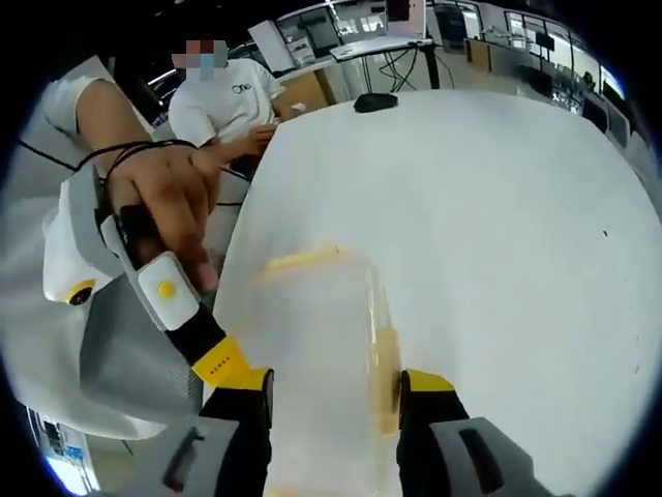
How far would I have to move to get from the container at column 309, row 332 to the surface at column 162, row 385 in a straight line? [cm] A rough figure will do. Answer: About 22 cm
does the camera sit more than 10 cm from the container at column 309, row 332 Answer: Yes
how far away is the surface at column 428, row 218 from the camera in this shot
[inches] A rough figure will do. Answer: About 9 in
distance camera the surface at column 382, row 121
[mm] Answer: About 356 mm
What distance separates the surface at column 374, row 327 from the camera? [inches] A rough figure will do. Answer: About 7 in
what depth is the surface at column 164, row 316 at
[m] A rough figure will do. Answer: About 0.07 m
